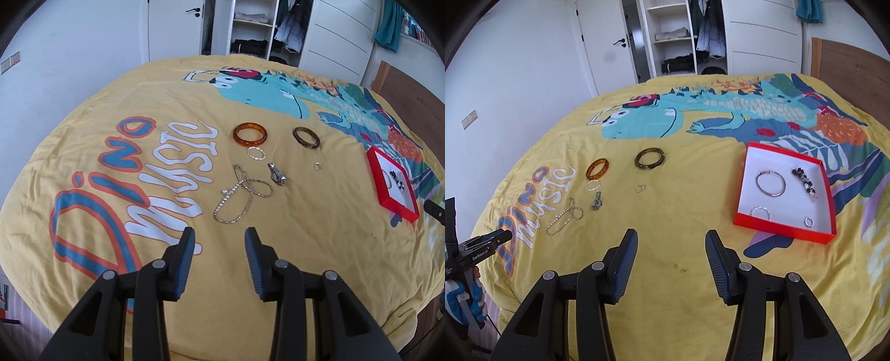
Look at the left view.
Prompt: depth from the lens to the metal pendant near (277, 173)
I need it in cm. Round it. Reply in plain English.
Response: The metal pendant near (277, 173) sits 30 centimetres from the camera.

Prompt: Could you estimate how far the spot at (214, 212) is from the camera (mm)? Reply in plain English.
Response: From the lens, the spot at (214, 212) is about 237 millimetres away.

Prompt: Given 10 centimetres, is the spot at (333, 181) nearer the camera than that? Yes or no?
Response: No.

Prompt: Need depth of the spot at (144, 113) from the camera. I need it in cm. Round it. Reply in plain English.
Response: In camera coordinates, the spot at (144, 113) has a depth of 38 centimetres.

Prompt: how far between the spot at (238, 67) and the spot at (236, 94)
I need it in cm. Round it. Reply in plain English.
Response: The Euclidean distance from the spot at (238, 67) to the spot at (236, 94) measures 42 centimetres.

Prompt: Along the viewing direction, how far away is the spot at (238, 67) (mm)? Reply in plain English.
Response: From the lens, the spot at (238, 67) is about 733 millimetres away.

